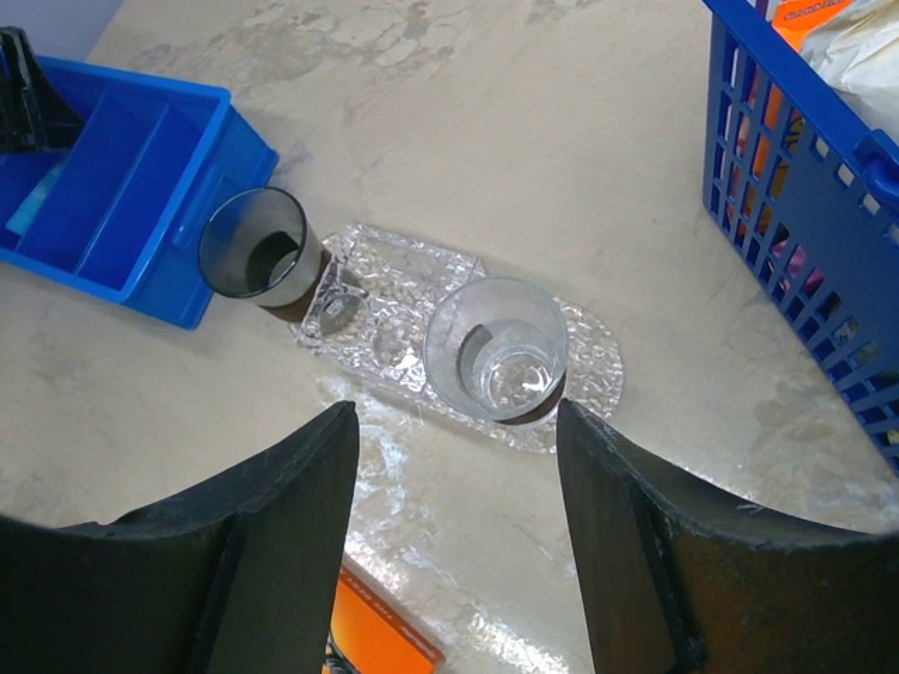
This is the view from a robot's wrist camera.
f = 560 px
What is the Euclidean distance from the gripper fingertips to the cup at (263, 256)? Answer in a sentence.

It measures 32.7 cm.

